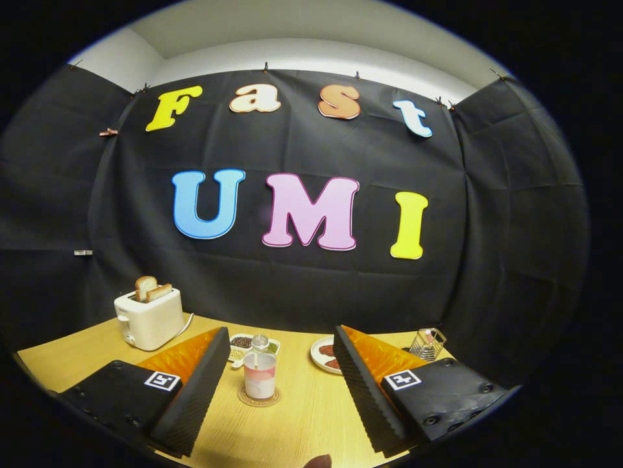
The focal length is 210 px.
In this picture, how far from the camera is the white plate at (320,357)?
~0.470m
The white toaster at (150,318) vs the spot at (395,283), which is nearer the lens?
the white toaster at (150,318)
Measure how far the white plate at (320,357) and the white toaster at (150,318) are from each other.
~0.454m
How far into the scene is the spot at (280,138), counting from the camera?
~0.752m
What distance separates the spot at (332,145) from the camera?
~0.766m
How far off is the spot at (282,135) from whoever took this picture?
~0.754m
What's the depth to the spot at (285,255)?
~0.738m
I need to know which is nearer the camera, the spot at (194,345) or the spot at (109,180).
the spot at (194,345)
